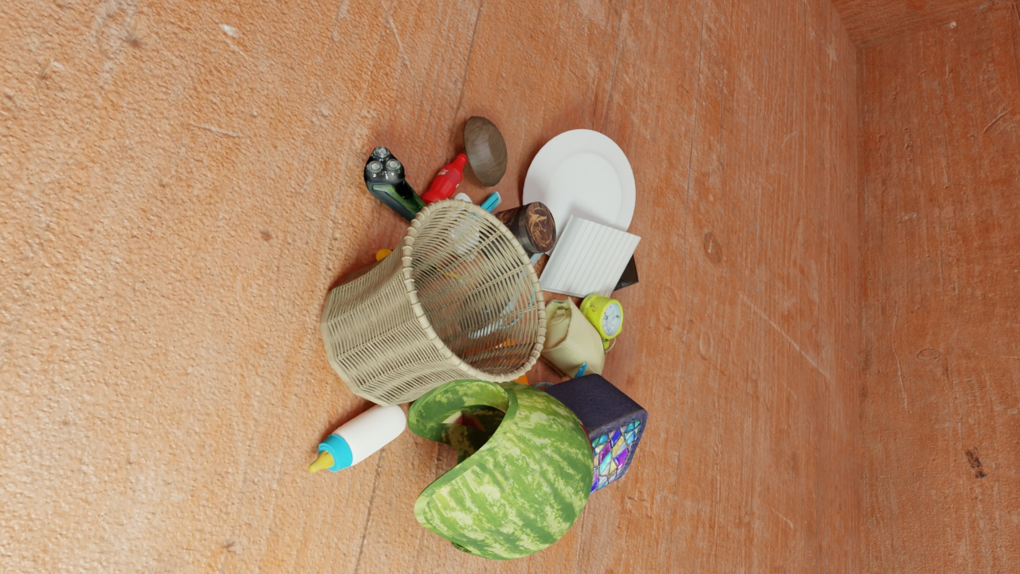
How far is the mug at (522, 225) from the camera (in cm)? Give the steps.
Edge pixels: (514, 207), (550, 251)
Physical span: about 9.1 cm
Span in pixels = sqrt((550 - 514)^2 + (251 - 207)^2) = 57 px
Focal length: about 730 px
Depth = focal length * physical span / span in pixels = 730 * 9.1 / 57 = 116.5 cm
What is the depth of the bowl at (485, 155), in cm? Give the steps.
Edge pixels: (476, 116), (494, 185)
Physical span: about 11.6 cm
Span in pixels = sqrt((494 - 476)^2 + (185 - 116)^2) = 71 px
Depth = focal length * physical span / span in pixels = 730 * 11.6 / 71 = 119.3 cm
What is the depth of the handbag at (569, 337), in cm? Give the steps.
Edge pixels: (570, 299), (571, 378)
Physical span: about 13.7 cm
Span in pixels = sqrt((571 - 570)^2 + (378 - 299)^2) = 79 px
Depth = focal length * physical span / span in pixels = 730 * 13.7 / 79 = 126.6 cm
